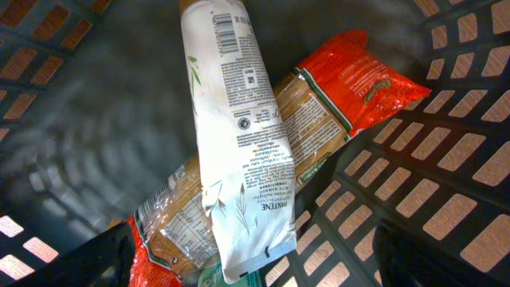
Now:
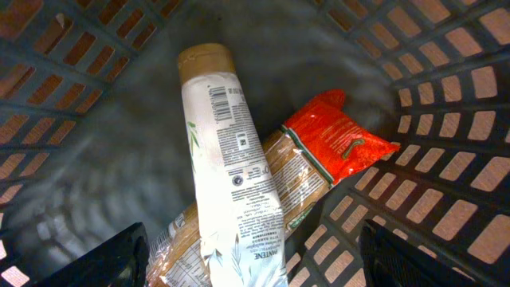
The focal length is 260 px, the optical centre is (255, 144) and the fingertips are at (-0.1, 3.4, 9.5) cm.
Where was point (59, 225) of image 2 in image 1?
[53, 176]
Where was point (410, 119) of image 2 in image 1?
[443, 62]
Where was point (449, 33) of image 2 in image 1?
out of view
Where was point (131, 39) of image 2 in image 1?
out of view
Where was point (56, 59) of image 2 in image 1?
out of view
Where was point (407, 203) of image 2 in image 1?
[438, 152]
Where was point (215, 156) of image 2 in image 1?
[219, 95]
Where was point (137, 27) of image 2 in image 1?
out of view
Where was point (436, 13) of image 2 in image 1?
out of view
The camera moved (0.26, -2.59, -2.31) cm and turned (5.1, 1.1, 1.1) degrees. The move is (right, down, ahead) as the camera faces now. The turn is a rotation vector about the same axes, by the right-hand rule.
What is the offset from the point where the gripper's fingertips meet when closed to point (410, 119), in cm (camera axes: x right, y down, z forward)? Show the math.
Match in image 1: (443, 62)
Lens distortion: small
Corrected for the turn = (443, 62) rotated by (-5.1, -1.1, -1.1) degrees = (430, 84)
Parallax in y = 84 - 119 = -35 px
Pixels from centre = 84 - 144 = -60 px
Depth = (focal length · move down - pixels from centre · move ahead) / parallax = (260 · (-2.59) - (-60) · (-2.31)) / (-35) = (-673.4 - 138.6) / (-35) = -812 / (-35) = 23.2 cm
Right of the camera ≈ 14.0 cm
Down from the camera ≈ -2.3 cm
From the fingertips = (right, down, depth) - fingertips = (14.0, -2.3, 23.2) - (-0.1, 3.4, 9.5) = (14.1, -5.7, 13.7) cm
If I closed now, would that point be between the fingertips? no
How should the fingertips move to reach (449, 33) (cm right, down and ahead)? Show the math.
Match in image 1: out of view, so can't triangulate
Depth ≈ 17.2 cm
Right of the camera ≈ 13.0 cm
Down from the camera ≈ -7.5 cm
From the fingertips = (right, down, depth) - fingertips = (13.0, -7.5, 17.2) - (-0.1, 3.4, 9.5) = (13.1, -10.9, 7.7) cm
If I closed now, would that point be between the fingertips? no
